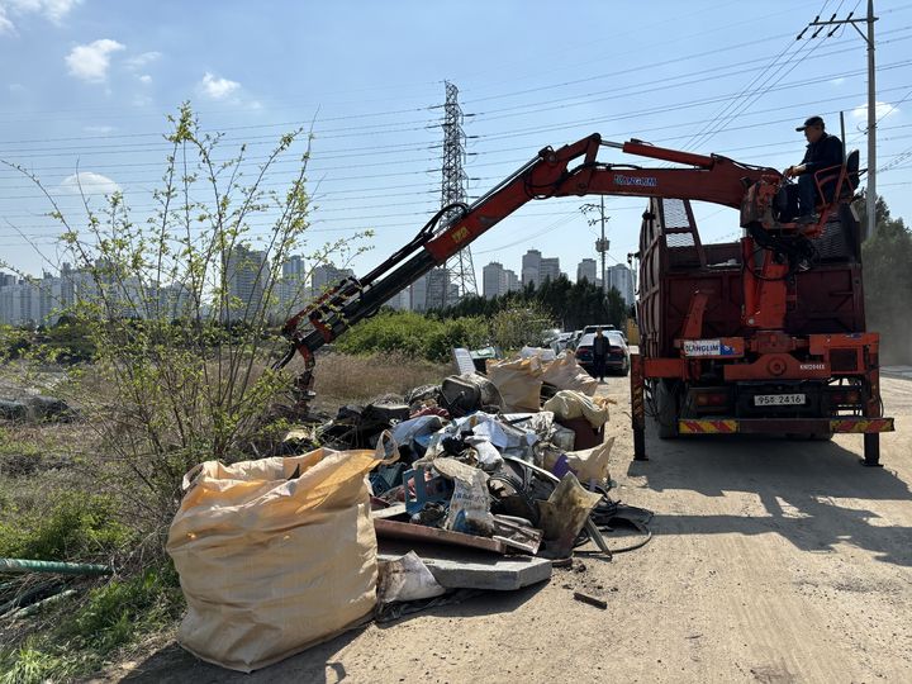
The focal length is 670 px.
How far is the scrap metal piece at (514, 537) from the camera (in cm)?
473.8
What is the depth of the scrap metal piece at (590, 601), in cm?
398.0
